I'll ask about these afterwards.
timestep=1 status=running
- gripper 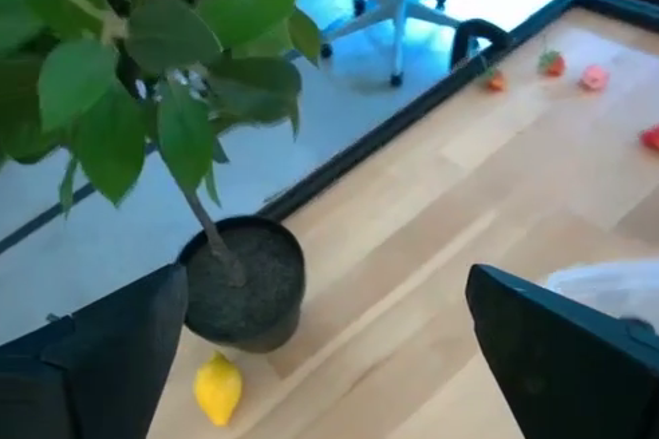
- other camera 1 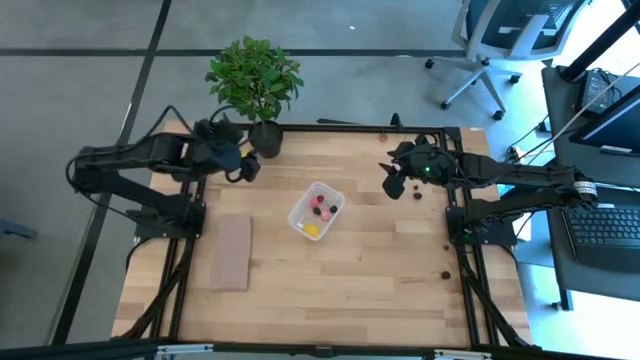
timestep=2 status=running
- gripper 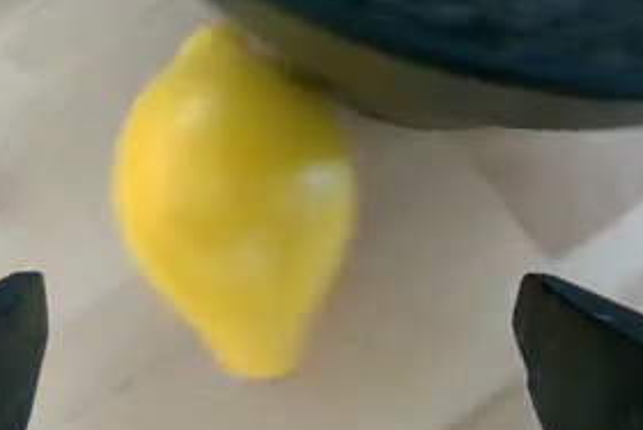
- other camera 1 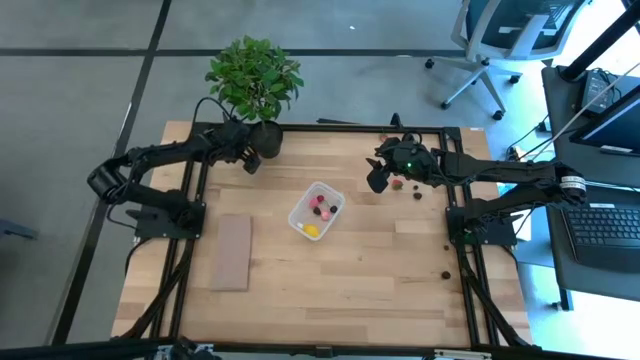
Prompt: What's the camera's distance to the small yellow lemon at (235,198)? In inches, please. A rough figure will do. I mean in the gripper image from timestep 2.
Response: Estimated at 5 inches.

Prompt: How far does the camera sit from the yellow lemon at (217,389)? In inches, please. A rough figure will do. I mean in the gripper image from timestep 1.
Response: Roughly 16 inches.

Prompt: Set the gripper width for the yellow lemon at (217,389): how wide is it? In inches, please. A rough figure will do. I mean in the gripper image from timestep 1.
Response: About 2 inches across.

